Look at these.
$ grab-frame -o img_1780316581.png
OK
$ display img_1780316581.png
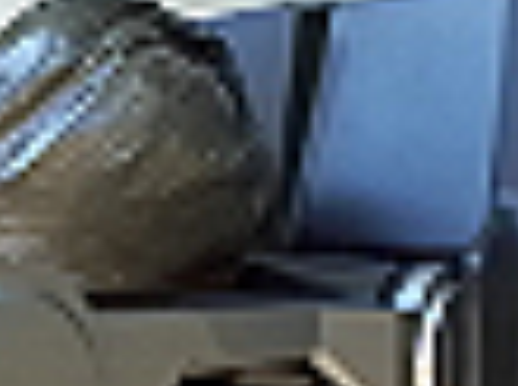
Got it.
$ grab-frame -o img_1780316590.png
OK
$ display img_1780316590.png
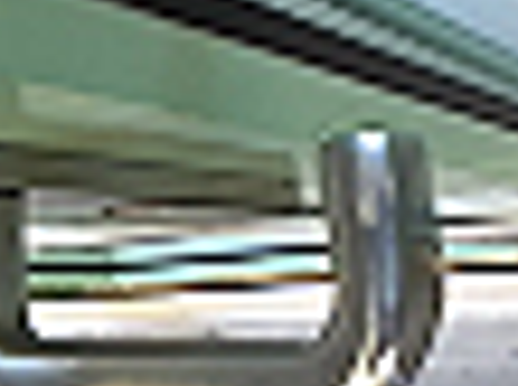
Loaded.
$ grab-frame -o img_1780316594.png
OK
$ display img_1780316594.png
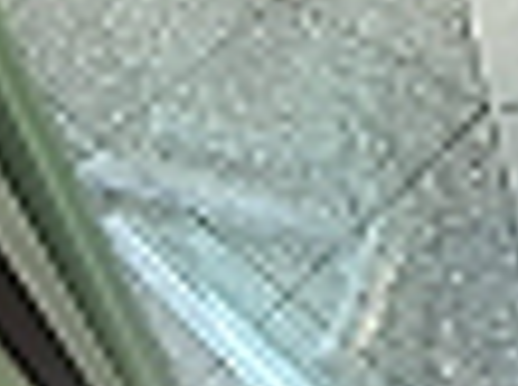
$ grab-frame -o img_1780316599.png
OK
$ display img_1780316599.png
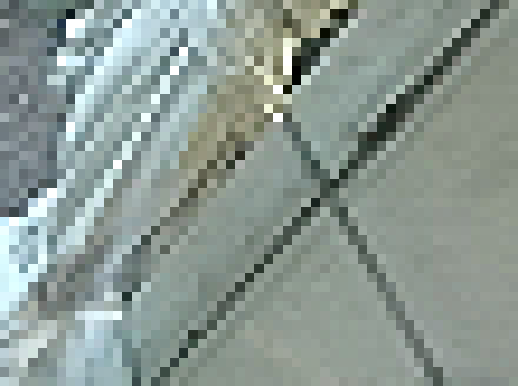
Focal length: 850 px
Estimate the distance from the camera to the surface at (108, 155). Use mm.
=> Around 1196 mm
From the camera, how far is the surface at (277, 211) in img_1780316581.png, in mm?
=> Around 741 mm
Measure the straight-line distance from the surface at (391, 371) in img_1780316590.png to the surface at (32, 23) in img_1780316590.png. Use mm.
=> Around 107 mm
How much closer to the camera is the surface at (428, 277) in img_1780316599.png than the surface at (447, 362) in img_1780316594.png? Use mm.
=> 567 mm
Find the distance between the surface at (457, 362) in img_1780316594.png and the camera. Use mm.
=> Around 1109 mm
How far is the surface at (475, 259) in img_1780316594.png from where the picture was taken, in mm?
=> Around 1245 mm
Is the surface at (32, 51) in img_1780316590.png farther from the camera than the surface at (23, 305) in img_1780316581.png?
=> No
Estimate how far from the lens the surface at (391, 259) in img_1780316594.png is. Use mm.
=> Around 1079 mm
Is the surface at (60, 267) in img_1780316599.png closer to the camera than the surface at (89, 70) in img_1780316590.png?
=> No
